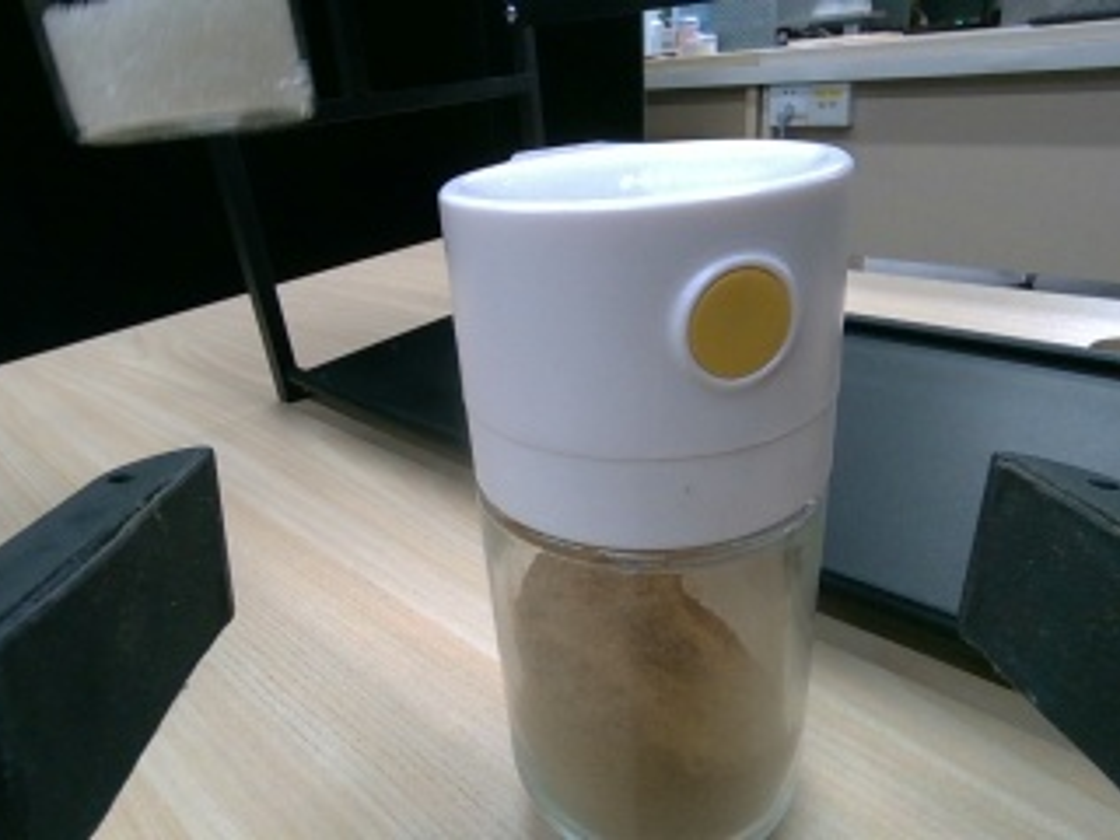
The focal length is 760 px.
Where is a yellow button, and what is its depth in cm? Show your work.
Position in the image: (740, 323)
Edges: (738, 267), (738, 376)
Size in pixels = 376 - 267 = 109 px
Physical size ≈ 1.5 cm
Distance = focal length × physical size / size in pixels = 760 × 1.5 / 109 = 10.5 cm
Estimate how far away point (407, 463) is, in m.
0.327
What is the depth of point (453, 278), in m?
0.120
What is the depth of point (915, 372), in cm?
34.3
